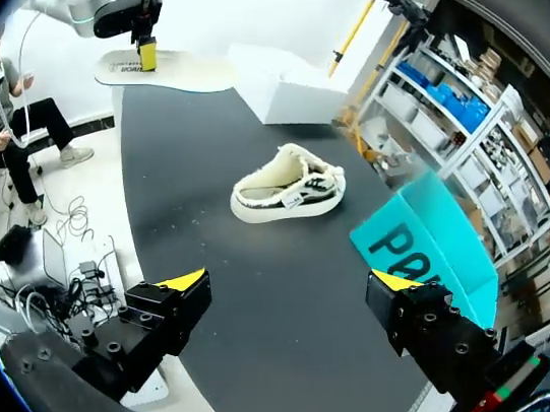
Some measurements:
Q1. Can you tell me whether pixel (463, 187) or the held insole seen at (173, 72) is closer to the camera?
A1. The held insole seen at (173, 72)

Q2. Say the depth of pixel (389, 130). Round it. Don't use digits.
A2. Two hundred thirteen centimetres

Q3. I need to know: is pixel (349, 152) over 100 centimetres from the camera?
A3. No

Q4. For this image, determine the depth of pixel (425, 260). Round it. Don't use digits.
A4. Thirty centimetres

Q5. Is it more than 25 centimetres from the camera to pixel (268, 237)?
A5. Yes

Q6. i need the depth for pixel (177, 312)
Round it. Don't use digits.
A6. Seven centimetres

Q7. At what distance from the camera does pixel (176, 33) appear? Round it. Don't use digits.
A7. One hundred two centimetres

